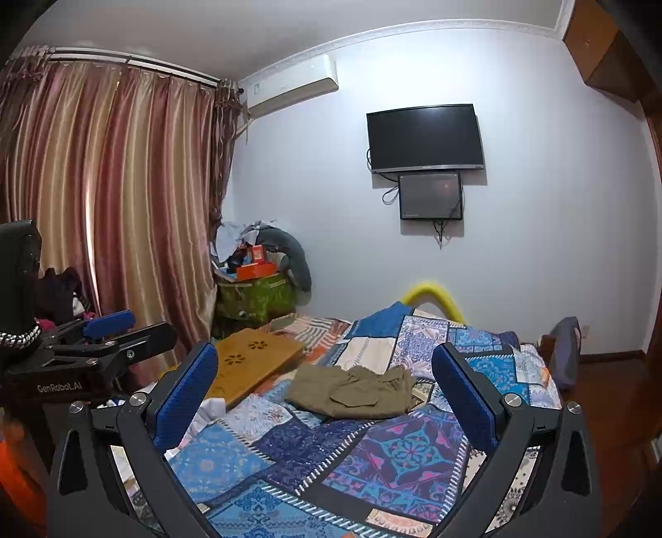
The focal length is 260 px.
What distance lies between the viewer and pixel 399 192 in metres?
1.49

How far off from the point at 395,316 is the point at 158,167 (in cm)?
183.3

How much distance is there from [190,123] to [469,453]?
98.48 inches

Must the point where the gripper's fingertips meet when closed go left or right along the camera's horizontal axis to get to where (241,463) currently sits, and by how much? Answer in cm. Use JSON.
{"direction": "left", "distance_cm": 15.8}

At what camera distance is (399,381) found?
0.56 m

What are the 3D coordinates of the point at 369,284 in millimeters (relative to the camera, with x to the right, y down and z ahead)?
(324, 66, 1769)

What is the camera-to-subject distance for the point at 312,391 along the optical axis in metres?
0.60

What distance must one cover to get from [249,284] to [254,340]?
2.345 ft

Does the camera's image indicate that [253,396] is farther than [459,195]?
No

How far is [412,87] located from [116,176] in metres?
2.07

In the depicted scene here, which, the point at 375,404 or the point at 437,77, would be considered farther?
the point at 437,77

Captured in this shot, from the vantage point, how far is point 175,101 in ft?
4.93

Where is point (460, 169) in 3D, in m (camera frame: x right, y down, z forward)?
(0.824, -0.633, 1.280)

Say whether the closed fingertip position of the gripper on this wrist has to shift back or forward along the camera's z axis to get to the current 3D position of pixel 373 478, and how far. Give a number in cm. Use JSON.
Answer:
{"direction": "forward", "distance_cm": 15.5}

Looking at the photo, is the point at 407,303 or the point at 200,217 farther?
the point at 200,217

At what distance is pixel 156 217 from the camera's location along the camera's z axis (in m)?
1.49

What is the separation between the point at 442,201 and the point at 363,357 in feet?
3.54

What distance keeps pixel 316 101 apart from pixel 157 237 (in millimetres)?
1570

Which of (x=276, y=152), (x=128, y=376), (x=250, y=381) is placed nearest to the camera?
(x=250, y=381)

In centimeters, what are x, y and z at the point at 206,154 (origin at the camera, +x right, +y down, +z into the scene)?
(-100.9, -103.6, 186.9)

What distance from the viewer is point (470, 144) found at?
1.21 meters

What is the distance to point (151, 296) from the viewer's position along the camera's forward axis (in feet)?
4.61

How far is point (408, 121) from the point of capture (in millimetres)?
1351

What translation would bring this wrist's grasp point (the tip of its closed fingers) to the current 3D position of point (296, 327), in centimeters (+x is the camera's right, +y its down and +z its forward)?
(-12.9, 21.8, 109.2)

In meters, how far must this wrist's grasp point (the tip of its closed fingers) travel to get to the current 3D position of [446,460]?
0.38

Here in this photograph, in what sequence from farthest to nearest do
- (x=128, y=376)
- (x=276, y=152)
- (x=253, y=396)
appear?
(x=276, y=152) → (x=128, y=376) → (x=253, y=396)

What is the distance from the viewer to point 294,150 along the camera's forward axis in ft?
6.10
